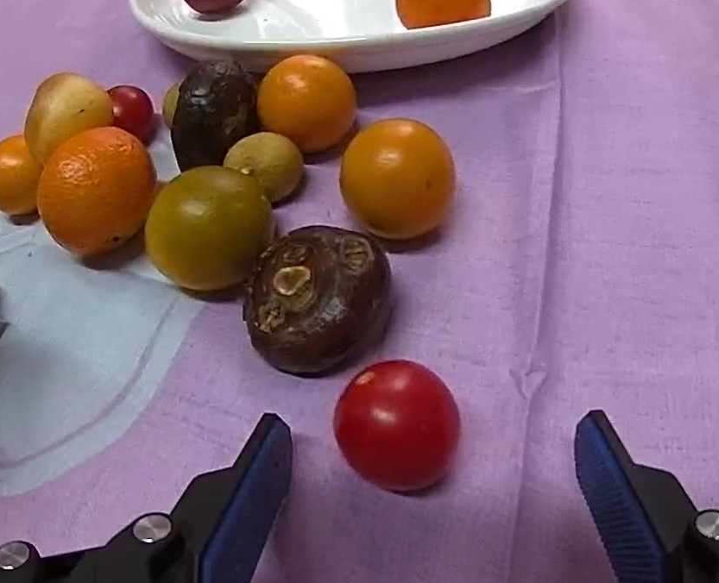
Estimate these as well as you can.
Question: The surface at (233, 220) and the surface at (364, 379): which is further from the camera?
A. the surface at (233, 220)
B. the surface at (364, 379)
Answer: A

Question: What's the length of the vector from the surface at (648, 187) to the surface at (364, 379)?
A. 8.9 cm
B. 12.7 cm
C. 18.2 cm
D. 6.2 cm
Answer: B

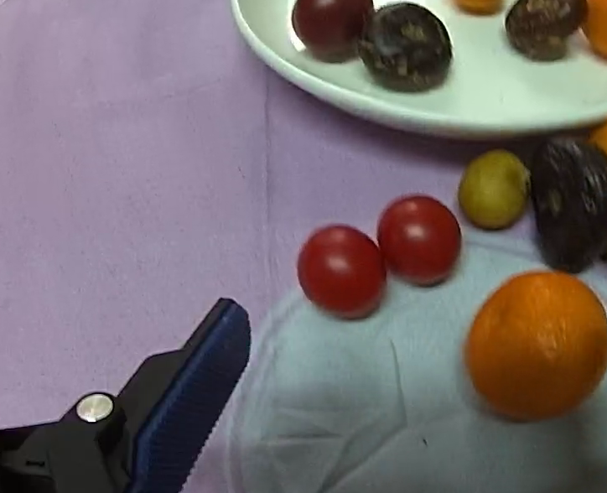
Question: The surface at (322, 458) and the surface at (25, 38): which is further from the camera?
A. the surface at (322, 458)
B. the surface at (25, 38)
Answer: B

Question: What's the length of the vector from the surface at (136, 355) to the surface at (322, 458)?
A. 12.1 cm
B. 7.8 cm
C. 29.1 cm
D. 18.8 cm
Answer: B

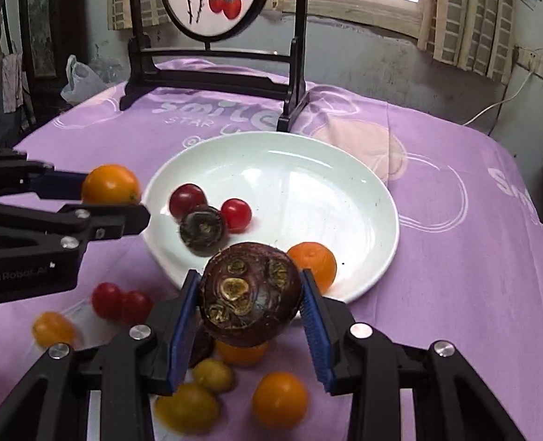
Question: The surface at (199, 139) and the surface at (422, 334): which is further from the camera?
A. the surface at (422, 334)
B. the surface at (199, 139)
Answer: B

Question: What's the length of the vector from the surface at (374, 359) to the surface at (199, 139)?
A. 17.8 cm
B. 38.0 cm
C. 81.1 cm
Answer: B

